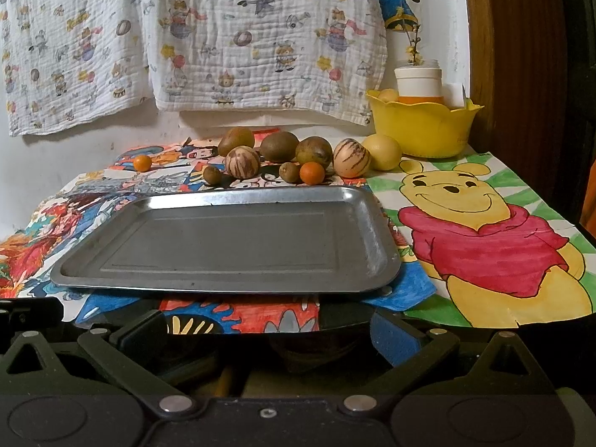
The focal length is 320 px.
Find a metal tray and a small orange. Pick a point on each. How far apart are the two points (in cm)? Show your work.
Metal tray: pixel (298, 240), depth ≈ 28.4 cm
Small orange: pixel (312, 174), depth ≈ 39.9 cm
Offset across the image ≈ 9.0 cm
Depth offset = 39.9 - 28.4 = 11.5 cm
Distance = √(offset across the image² + depth offset²) = √(9.0² + 11.5²) = 14.6 cm
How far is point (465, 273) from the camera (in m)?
0.219
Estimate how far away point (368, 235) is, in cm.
25.8
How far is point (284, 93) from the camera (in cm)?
56.3
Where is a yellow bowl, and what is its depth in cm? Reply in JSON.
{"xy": [427, 130], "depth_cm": 41.2}
